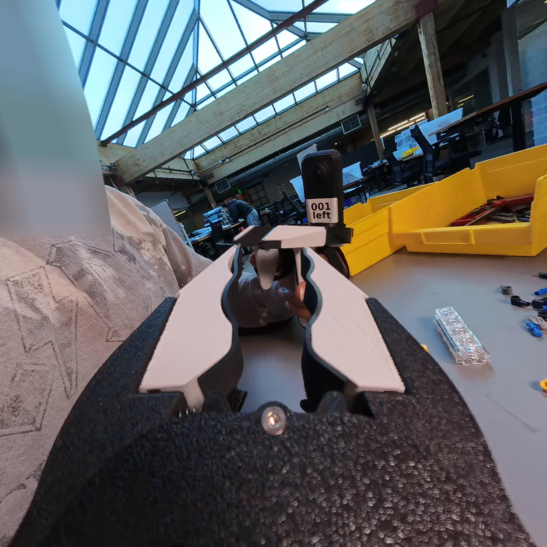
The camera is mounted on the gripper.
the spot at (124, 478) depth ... 43 millimeters
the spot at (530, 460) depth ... 133 millimeters
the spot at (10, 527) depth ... 137 millimeters
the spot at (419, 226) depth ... 482 millimeters
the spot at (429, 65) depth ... 3972 millimeters
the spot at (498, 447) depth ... 143 millimeters
